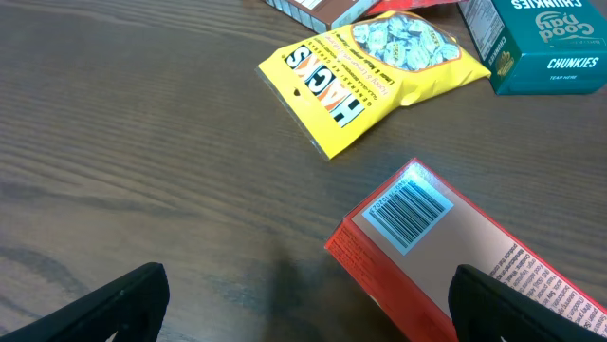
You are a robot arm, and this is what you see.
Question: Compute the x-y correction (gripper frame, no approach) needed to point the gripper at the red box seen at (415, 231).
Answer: right by 0.056 m; down by 0.022 m

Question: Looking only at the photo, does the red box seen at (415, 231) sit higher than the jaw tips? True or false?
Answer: true

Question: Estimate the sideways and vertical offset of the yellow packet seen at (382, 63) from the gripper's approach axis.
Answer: right by 0.060 m; up by 0.042 m

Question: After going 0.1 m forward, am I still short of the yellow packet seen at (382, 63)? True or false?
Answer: true

